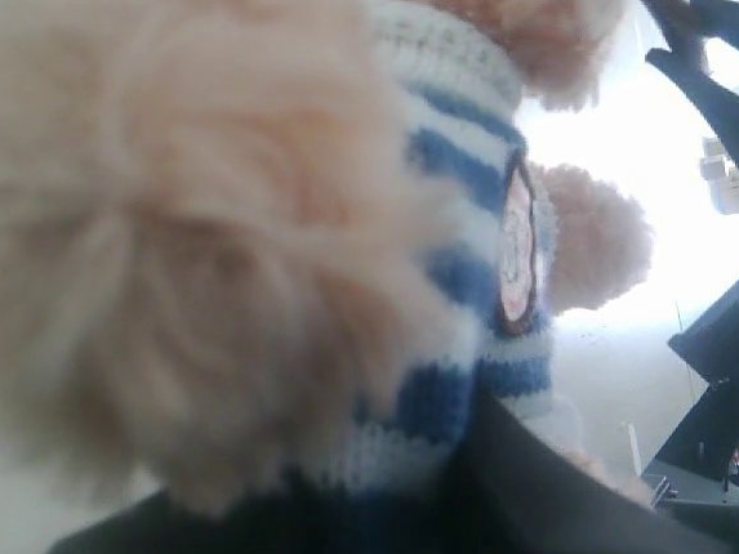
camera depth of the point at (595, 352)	0.62 m
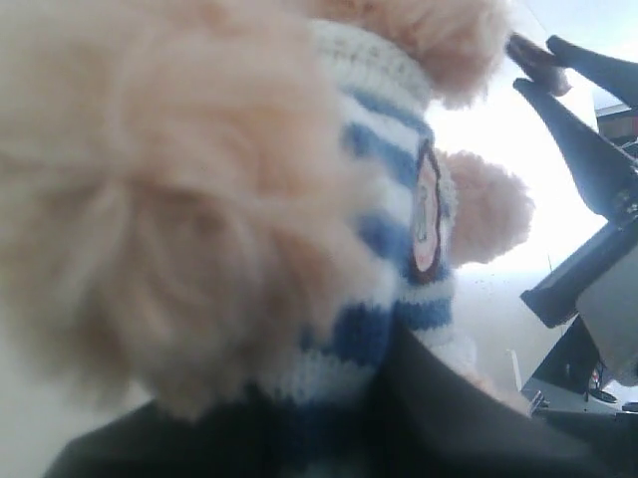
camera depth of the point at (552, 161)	1.09 m
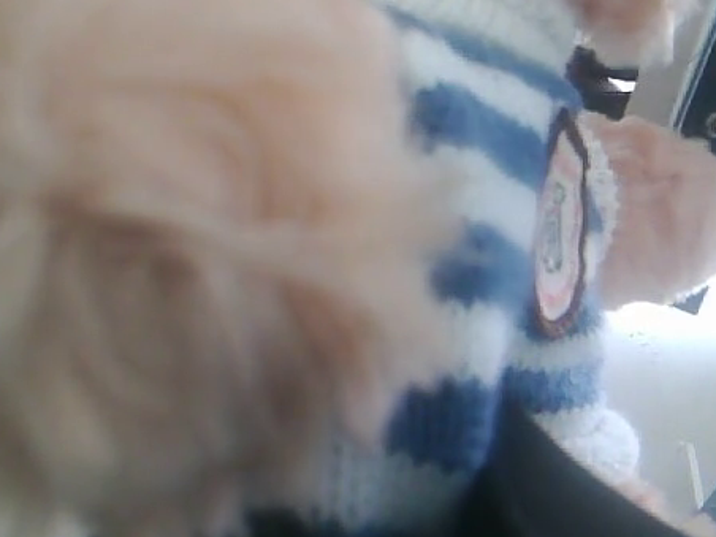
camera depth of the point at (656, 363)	0.59 m
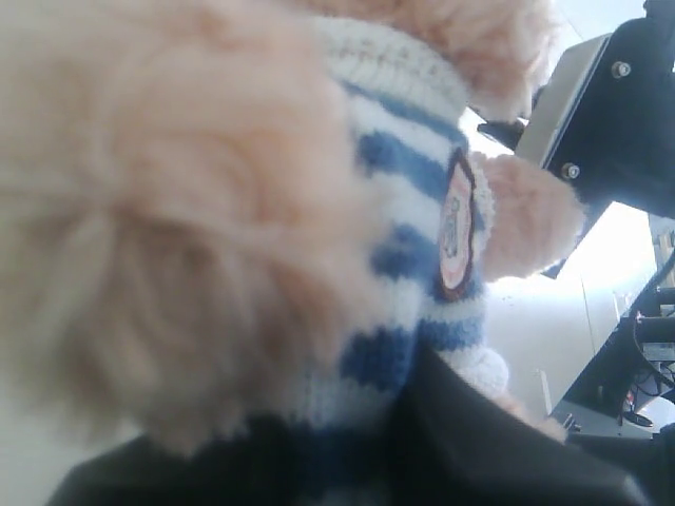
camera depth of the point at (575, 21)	1.12 m
